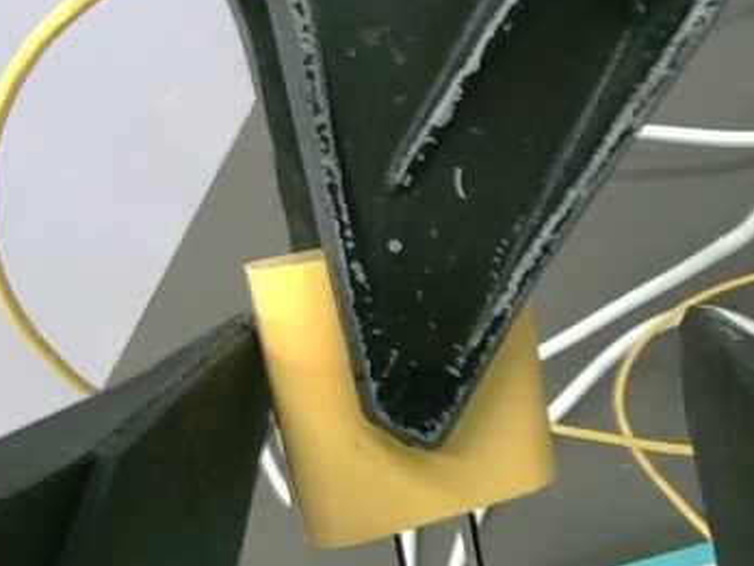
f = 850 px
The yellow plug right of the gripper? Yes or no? No.
